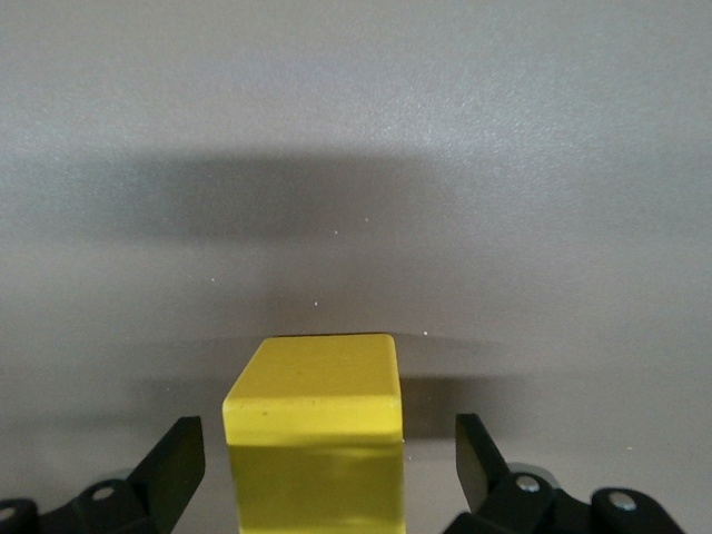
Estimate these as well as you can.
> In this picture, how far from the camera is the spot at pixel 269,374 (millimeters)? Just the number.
141
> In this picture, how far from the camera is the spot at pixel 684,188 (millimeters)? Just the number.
146
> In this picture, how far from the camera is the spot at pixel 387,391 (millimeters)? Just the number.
126
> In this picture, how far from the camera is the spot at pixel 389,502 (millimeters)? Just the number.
128
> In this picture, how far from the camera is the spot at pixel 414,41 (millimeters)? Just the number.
140
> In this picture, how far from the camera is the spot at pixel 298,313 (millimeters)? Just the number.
162
